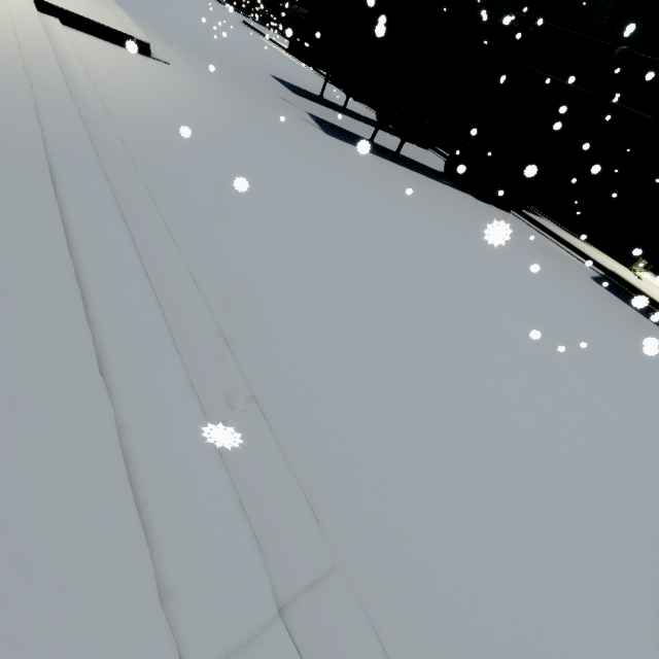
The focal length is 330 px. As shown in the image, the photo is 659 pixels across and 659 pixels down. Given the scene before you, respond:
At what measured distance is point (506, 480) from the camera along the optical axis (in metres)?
2.56

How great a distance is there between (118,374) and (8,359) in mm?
429

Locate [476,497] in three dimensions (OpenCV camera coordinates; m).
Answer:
(1.03, 1.18, 2.31)

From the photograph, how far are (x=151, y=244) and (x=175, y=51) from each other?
9.78 m

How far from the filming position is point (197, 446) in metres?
1.47

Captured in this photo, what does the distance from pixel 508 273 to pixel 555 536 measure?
5.74m

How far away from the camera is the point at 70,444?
1307 mm

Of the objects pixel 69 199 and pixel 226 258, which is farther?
pixel 226 258

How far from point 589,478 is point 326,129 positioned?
10.7 m

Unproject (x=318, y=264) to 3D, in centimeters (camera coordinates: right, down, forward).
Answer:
(-12, -75, 378)

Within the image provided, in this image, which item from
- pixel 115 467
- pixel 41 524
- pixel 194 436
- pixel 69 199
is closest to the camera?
pixel 41 524

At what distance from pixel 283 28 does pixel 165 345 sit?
6638 centimetres

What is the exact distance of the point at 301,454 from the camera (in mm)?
1997

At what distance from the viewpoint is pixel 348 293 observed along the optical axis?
11.7ft

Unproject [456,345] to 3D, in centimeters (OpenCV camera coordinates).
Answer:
(145, 18, 376)

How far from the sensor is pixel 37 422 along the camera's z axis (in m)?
1.31

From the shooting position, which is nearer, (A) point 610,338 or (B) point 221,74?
(A) point 610,338

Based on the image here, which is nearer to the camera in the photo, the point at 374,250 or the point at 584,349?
the point at 374,250

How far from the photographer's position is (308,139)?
8125 millimetres

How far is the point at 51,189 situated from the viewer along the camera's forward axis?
7.80 ft

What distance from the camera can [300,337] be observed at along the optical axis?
2.75 m

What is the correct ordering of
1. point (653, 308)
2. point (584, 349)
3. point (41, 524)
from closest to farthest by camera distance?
point (41, 524) → point (584, 349) → point (653, 308)

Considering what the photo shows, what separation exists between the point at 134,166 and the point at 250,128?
13.2 feet
